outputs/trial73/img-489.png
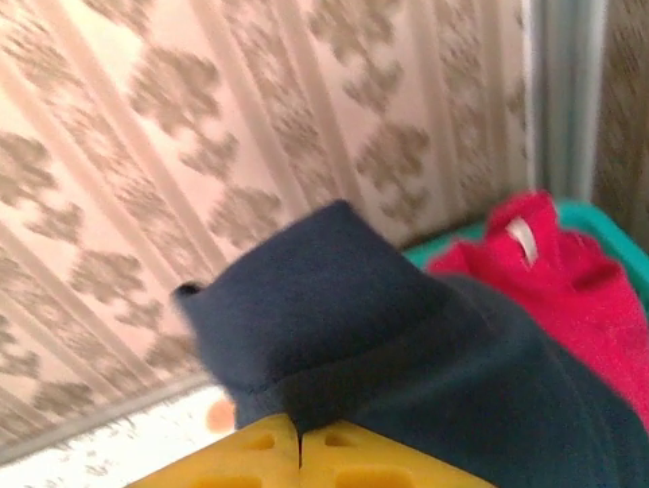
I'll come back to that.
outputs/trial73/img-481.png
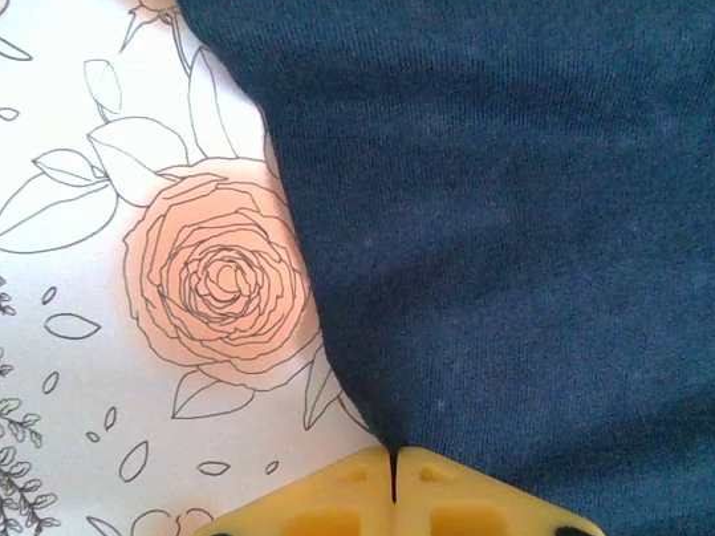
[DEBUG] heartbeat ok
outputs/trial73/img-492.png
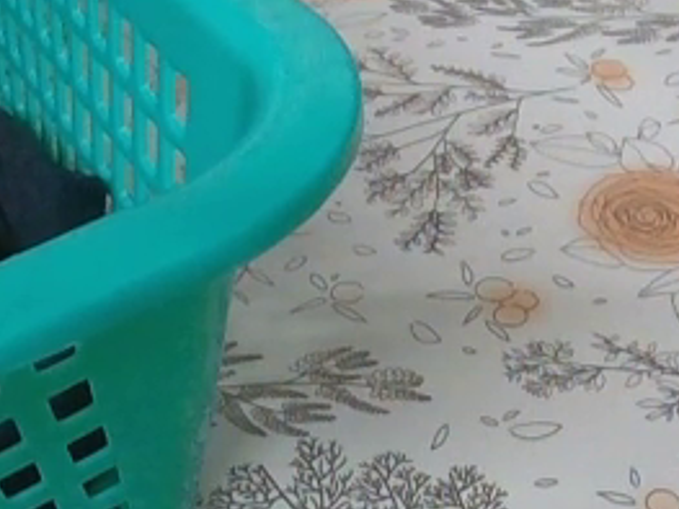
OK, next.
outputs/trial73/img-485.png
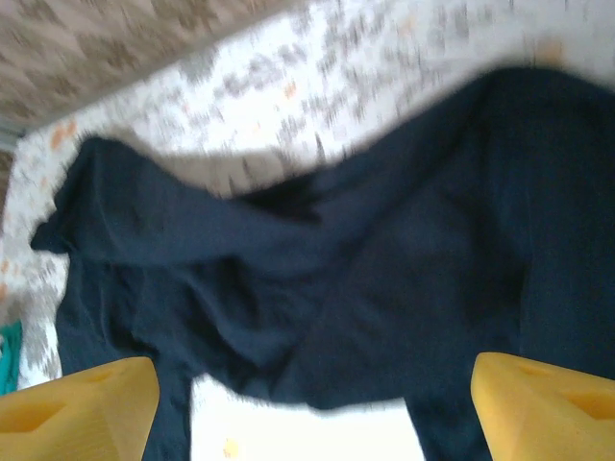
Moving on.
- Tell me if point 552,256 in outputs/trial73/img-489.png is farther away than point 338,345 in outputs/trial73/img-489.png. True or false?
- True.
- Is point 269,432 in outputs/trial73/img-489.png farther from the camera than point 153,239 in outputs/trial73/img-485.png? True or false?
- False.
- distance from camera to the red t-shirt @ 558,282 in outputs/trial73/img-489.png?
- 0.383 m.
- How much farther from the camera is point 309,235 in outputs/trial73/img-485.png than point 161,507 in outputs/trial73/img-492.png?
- 0.056 m.
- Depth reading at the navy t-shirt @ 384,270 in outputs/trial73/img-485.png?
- 0.188 m.
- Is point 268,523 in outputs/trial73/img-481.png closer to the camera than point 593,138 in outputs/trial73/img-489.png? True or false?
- True.
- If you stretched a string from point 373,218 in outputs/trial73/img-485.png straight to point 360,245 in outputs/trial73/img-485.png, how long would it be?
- 0.018 m.
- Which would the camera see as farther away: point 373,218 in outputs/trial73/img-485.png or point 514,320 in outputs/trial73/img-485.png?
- Point 373,218 in outputs/trial73/img-485.png.
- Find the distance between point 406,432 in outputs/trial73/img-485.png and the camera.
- 0.206 m.
